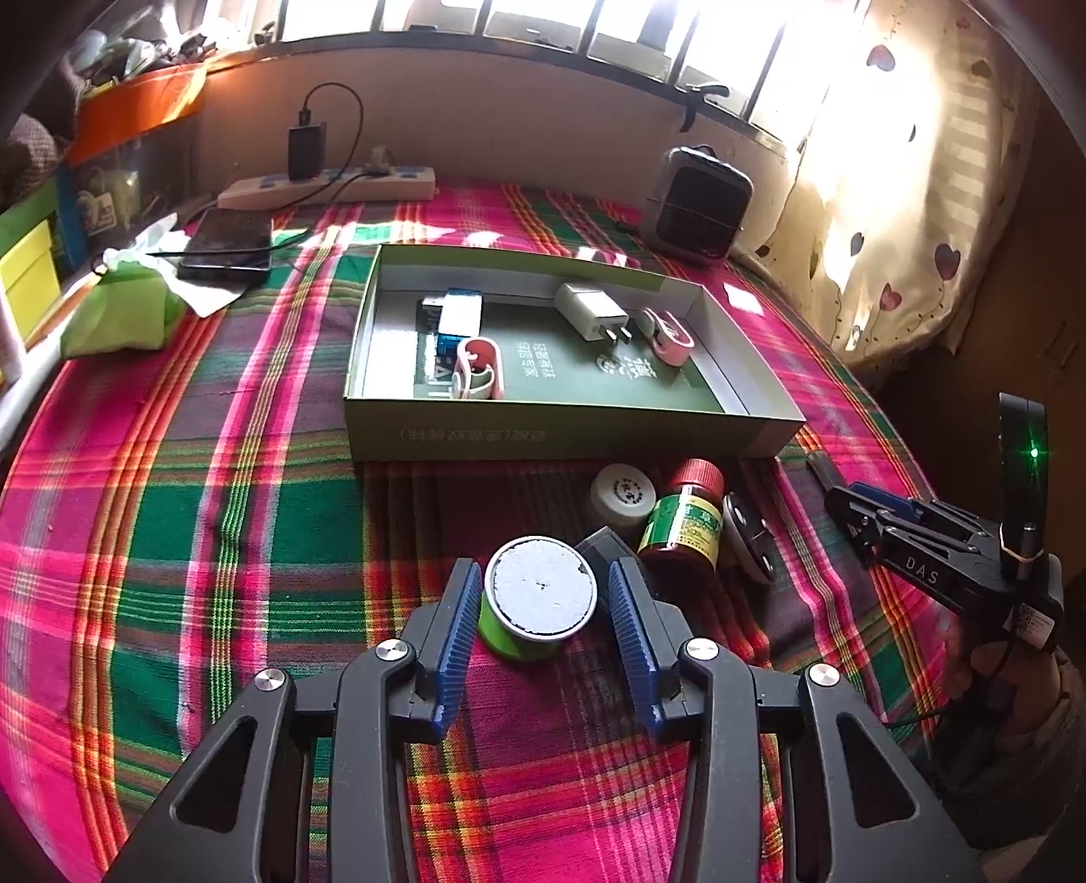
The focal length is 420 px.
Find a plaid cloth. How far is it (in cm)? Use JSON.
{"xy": [194, 532], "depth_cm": 12.5}
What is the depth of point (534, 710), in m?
0.12
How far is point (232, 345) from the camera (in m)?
0.19
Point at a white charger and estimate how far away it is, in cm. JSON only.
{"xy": [586, 308], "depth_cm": 24.9}
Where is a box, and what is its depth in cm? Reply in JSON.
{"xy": [582, 390], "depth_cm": 22.7}
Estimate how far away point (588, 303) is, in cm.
25.1
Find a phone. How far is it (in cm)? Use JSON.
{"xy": [224, 228], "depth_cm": 23.6}
